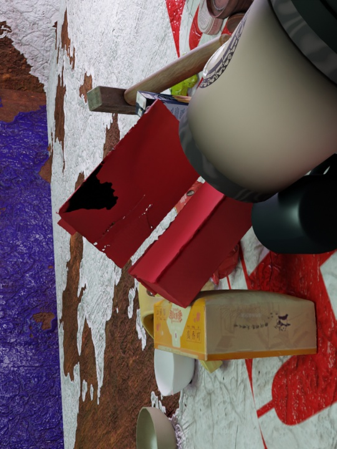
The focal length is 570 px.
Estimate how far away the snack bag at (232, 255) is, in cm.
91.0
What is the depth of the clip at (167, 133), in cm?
110.3
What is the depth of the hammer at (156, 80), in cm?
98.9
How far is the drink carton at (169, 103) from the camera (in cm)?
97.3
